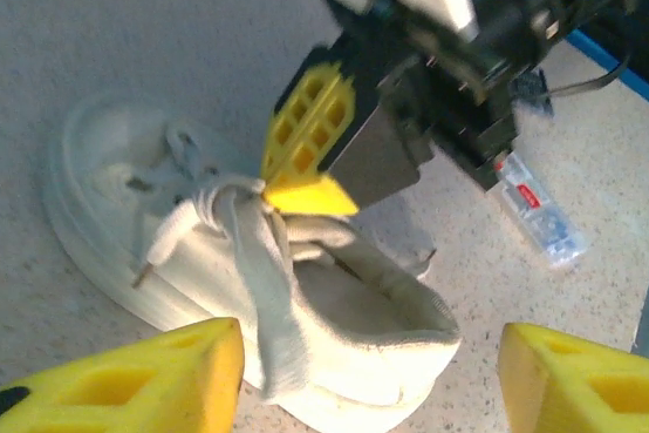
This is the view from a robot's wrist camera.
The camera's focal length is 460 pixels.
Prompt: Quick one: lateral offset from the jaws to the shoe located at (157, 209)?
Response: Something like 10.5 centimetres left.

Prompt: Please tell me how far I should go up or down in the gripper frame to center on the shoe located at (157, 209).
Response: You'd move 4.1 centimetres down.

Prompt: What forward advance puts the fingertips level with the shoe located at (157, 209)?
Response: Something like 12.2 centimetres.

